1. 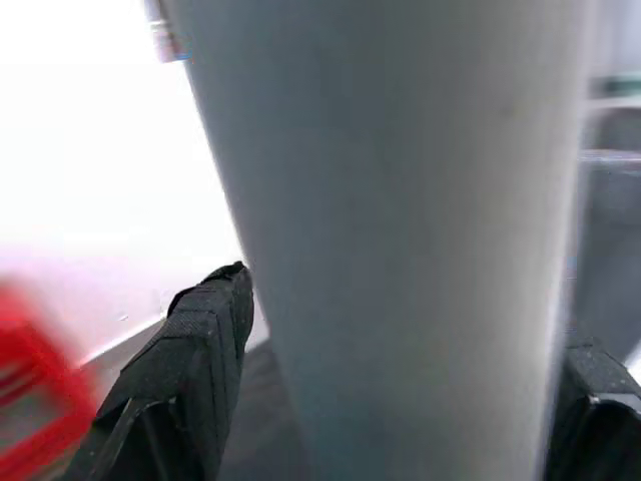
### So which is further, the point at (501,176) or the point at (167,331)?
The point at (167,331).

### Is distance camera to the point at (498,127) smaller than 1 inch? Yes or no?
No.

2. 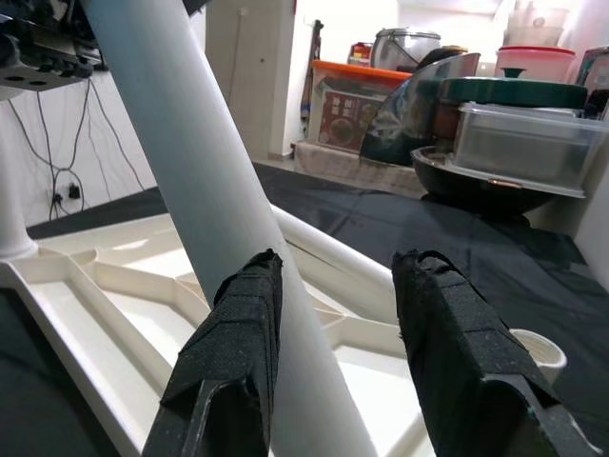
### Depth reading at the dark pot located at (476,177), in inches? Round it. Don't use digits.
Thirty-one inches.

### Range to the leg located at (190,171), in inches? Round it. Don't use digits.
Six inches.

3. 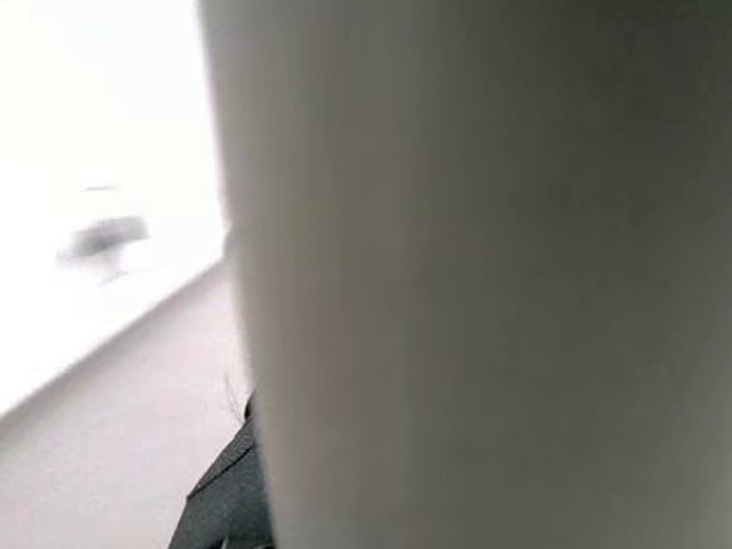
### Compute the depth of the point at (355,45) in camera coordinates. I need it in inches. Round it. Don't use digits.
Two inches.

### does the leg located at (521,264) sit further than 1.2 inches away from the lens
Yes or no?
Yes.

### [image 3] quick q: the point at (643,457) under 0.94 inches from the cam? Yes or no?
No.

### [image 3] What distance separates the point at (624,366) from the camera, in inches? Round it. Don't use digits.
Two inches.

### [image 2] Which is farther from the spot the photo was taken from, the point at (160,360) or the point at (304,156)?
The point at (304,156).

